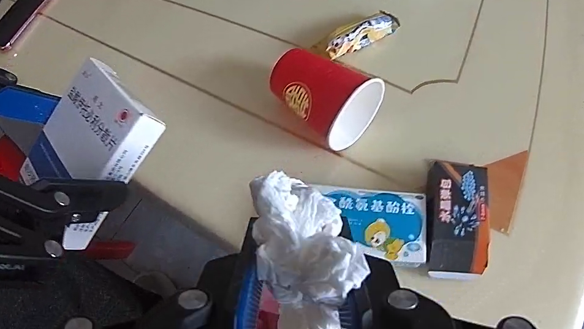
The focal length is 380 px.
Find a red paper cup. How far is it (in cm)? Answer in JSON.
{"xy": [337, 100], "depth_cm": 30.1}
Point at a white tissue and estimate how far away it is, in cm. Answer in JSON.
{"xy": [310, 267], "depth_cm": 9.2}
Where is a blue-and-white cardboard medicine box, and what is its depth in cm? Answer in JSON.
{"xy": [99, 131], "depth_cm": 16.5}
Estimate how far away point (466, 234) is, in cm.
27.5
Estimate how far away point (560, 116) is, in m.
0.358
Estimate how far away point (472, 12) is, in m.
0.442
